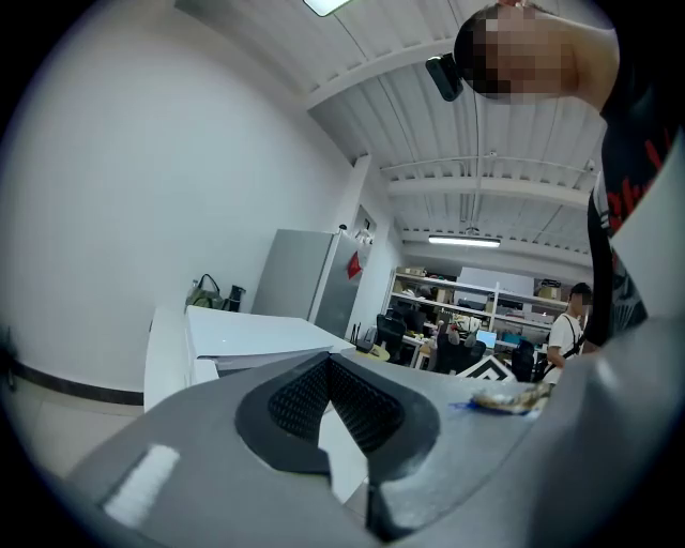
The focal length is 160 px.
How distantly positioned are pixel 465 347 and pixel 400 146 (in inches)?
99.54

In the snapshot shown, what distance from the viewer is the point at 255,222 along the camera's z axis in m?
1.05

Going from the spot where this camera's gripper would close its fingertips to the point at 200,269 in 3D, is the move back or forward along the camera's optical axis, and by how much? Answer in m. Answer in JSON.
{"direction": "forward", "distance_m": 0.675}

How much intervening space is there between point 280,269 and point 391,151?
2.13m

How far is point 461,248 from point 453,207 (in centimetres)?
122.2

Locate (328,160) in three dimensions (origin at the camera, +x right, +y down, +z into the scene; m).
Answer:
(-0.196, -1.208, 1.543)

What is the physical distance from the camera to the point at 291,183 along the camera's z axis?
124.2 centimetres

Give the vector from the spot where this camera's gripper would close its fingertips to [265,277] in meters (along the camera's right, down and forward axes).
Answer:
(-0.571, -0.007, 0.953)

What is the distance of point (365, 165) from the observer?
6.177 feet

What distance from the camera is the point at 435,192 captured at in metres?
2.04

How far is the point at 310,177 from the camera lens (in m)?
1.40

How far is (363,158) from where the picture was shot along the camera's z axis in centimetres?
193.9

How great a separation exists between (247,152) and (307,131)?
29.17 inches

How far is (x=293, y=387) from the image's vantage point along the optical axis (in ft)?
0.21

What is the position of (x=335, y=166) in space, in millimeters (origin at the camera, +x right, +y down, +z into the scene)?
(-120, -1193, 1644)

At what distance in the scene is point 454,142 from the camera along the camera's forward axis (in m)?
1.42

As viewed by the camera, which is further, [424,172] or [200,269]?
[424,172]

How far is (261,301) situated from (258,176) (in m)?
0.91

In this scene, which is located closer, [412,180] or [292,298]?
[292,298]

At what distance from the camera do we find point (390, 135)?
1652 mm

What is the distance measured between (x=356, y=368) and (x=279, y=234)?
1206 mm

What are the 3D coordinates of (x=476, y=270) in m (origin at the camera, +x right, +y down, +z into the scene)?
(2.994, -0.019, 3.106)

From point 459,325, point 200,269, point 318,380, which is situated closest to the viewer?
point 318,380

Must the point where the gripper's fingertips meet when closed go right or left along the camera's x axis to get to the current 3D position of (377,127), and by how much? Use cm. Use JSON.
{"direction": "right", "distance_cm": 37.9}

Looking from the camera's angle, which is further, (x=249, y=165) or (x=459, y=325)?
(x=459, y=325)

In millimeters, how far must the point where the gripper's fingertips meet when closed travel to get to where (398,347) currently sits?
2417

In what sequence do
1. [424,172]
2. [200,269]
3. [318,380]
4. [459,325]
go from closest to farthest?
[318,380] → [200,269] → [459,325] → [424,172]
